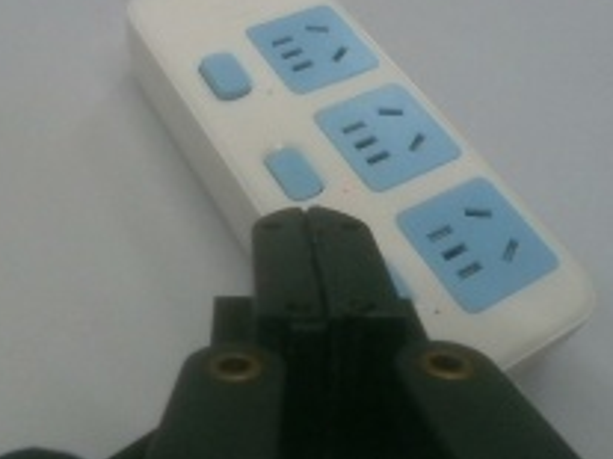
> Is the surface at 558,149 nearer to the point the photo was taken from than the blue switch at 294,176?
No
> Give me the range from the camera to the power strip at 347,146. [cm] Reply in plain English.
From where the picture was taken, the power strip at 347,146 is about 19.1 cm away.
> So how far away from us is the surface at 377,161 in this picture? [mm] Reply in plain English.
Seen from the camera, the surface at 377,161 lies at a depth of 190 mm.
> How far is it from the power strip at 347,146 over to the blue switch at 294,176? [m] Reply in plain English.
Going straight from the power strip at 347,146 to the blue switch at 294,176 covers 0.020 m.
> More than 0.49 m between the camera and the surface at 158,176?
No
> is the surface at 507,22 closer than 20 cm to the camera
No
